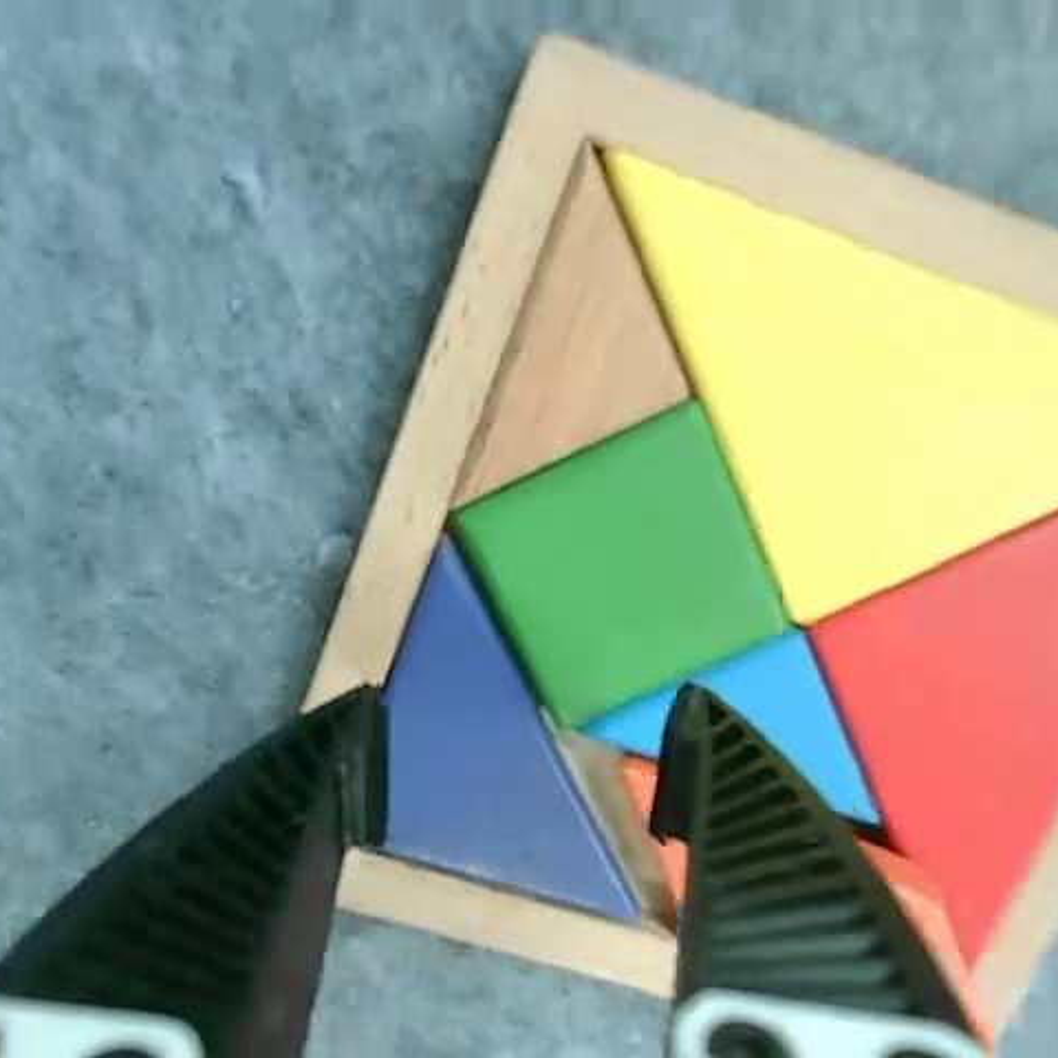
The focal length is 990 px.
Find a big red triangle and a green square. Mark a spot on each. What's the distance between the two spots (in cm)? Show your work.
Big red triangle: at (981, 686), depth ≈ 13.8 cm
Green square: at (618, 563), depth ≈ 13.1 cm
Gap in the image plane ≈ 5.4 cm
Depth gap = 13.8 - 13.1 = 0.7 cm
Distance = sqrt(gap in the image plane^2 + depth gap^2) = sqrt(5.4^2 + 0.7^2) = 5.4 cm
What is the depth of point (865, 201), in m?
0.121
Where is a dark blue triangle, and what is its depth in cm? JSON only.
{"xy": [463, 761], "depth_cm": 14.0}
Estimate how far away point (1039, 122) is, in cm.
12.7
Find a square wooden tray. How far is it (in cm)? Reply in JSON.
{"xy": [494, 320], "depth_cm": 12.3}
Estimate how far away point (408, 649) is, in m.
0.136
